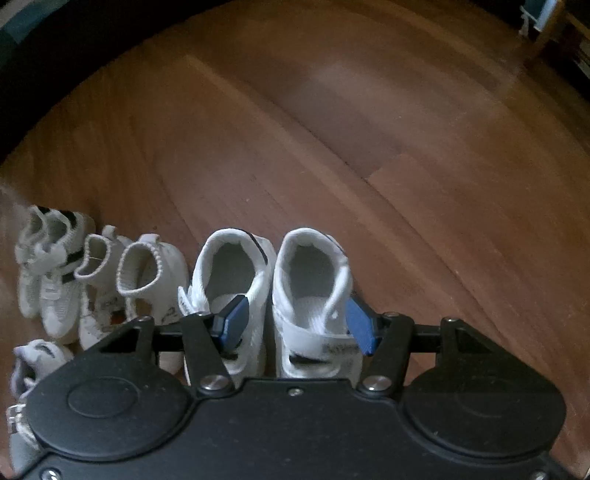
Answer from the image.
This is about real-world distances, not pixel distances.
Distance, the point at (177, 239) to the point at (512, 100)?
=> 657 millimeters
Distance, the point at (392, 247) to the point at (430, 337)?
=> 195 millimeters
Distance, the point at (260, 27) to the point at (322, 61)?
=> 223 millimeters
